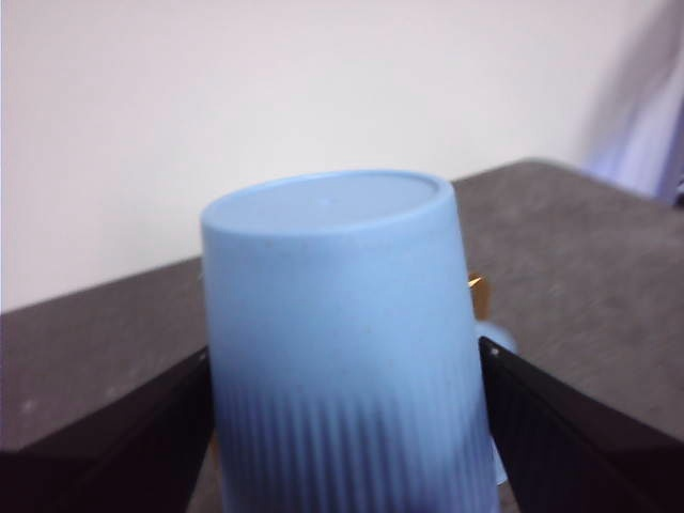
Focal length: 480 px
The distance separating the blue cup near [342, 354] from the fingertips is 4.7 centimeters.
